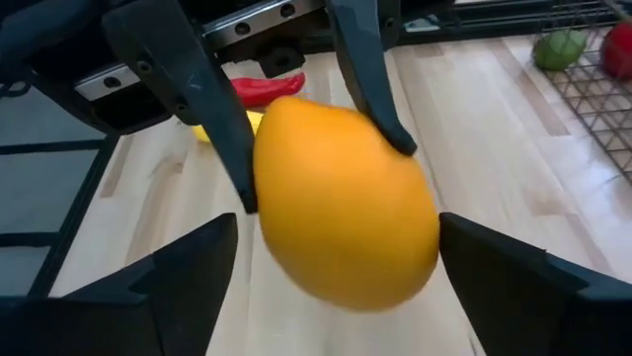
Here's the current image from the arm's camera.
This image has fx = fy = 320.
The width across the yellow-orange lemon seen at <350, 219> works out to 5cm.
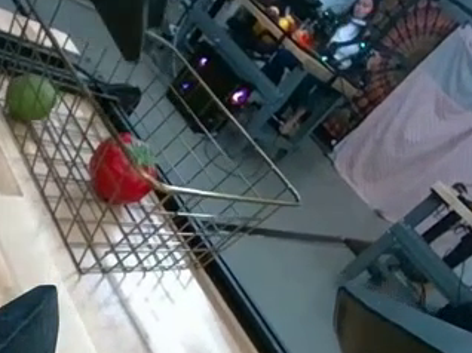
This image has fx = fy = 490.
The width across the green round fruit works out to 5cm.
